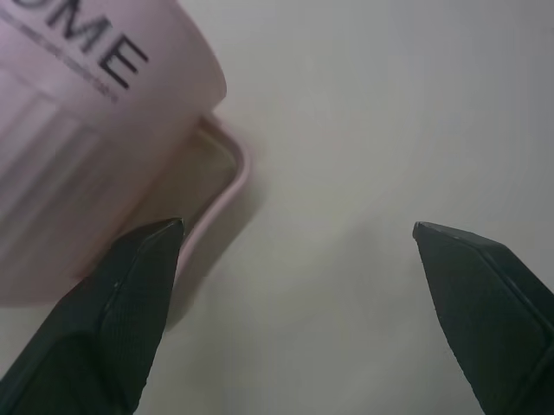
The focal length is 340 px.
Depth-wise, which is further back, point (174, 86) or point (138, 367)?
Point (174, 86) is further away.
3.5 cm: is point (17, 28) farther than that from the camera?
yep
What's the camera's distance to point (57, 77)?
The camera is 8 cm from point (57, 77).
For this image, is the camera closer to point (182, 224) or not, when compared with point (4, 167)?
nope
Compute the depth of point (132, 371) in camera coordinates.
About 7 cm.
Length of the straight line joining point (57, 77) and point (138, 367)?
Close to 7 cm.
